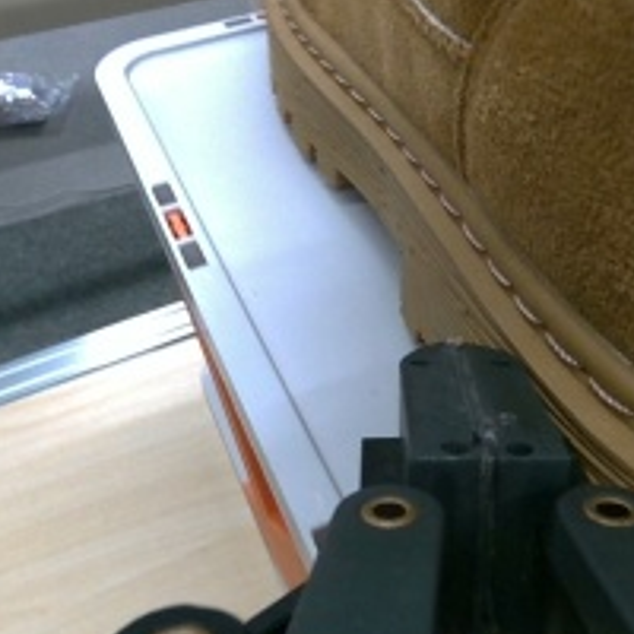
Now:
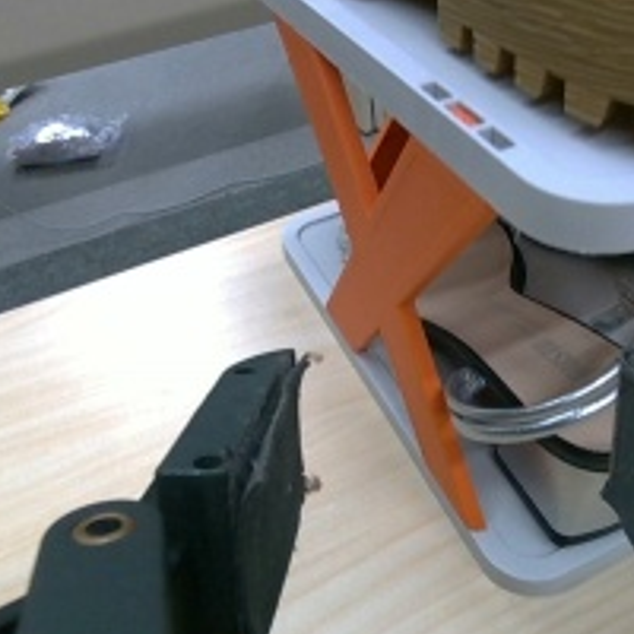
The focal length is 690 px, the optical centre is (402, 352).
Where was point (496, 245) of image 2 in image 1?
hidden
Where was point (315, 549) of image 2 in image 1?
out of view
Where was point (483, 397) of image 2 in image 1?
out of view
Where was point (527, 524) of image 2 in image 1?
out of view
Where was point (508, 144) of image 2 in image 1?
out of view
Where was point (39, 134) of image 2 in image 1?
out of view
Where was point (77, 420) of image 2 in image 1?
out of view
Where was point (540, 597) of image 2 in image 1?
out of view
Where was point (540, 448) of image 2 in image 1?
out of view
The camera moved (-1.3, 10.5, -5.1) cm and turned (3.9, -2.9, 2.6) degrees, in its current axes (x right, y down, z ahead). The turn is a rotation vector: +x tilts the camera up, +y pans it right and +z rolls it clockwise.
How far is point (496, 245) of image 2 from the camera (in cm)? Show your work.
Match in image 1: hidden, so can't triangulate
Estimated depth: about 36.2 cm
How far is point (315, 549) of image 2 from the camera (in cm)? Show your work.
Match in image 1: out of view, so can't triangulate
Estimated depth: about 27.4 cm
